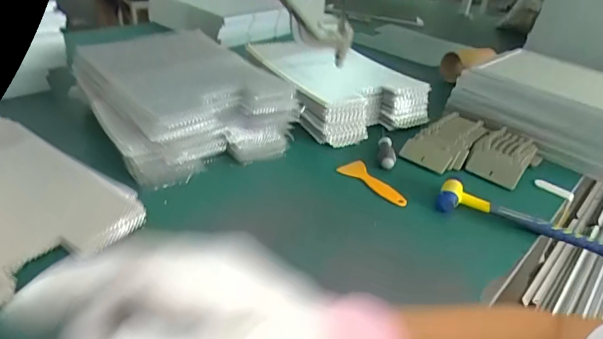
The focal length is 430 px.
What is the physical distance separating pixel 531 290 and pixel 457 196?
0.729ft

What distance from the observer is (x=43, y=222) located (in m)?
0.637

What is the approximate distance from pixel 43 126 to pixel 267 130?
1.656 feet

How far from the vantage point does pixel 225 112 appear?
658 mm

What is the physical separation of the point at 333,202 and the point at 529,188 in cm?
33.8

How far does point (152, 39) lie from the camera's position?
0.844 meters

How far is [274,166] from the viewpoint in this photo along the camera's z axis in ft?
2.380

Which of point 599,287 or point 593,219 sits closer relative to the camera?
point 599,287

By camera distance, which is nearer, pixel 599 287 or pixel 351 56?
pixel 599 287

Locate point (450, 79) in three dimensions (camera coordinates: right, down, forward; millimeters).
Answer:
(391, -236, 1130)

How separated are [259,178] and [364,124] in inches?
9.18

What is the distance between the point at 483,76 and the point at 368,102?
25.0cm

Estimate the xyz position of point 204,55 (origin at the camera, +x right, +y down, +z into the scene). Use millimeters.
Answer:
(-182, -213, 808)

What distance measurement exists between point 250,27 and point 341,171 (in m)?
0.653

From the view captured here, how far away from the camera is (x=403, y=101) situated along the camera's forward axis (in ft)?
2.675

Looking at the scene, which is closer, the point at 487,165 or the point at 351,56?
the point at 487,165

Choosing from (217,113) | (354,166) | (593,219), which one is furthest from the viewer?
(593,219)

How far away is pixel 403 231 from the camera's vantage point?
28.11 inches

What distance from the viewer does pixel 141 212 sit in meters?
0.543

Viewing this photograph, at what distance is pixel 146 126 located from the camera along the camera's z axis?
0.584 meters

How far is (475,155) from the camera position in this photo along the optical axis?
2.463 ft

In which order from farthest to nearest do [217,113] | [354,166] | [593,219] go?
1. [593,219]
2. [354,166]
3. [217,113]

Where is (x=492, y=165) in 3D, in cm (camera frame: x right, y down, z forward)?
(33.0, -0.6, 74.7)
